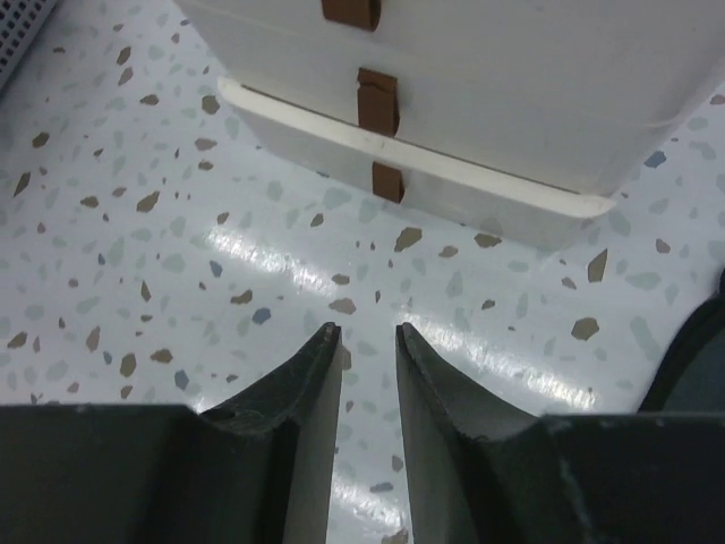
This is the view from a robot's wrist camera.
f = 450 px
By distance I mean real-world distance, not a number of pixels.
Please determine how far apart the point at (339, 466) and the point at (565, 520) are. 31.2 centimetres
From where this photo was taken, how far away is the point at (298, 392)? 8.7 centimetres
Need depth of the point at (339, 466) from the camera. 31.8 centimetres
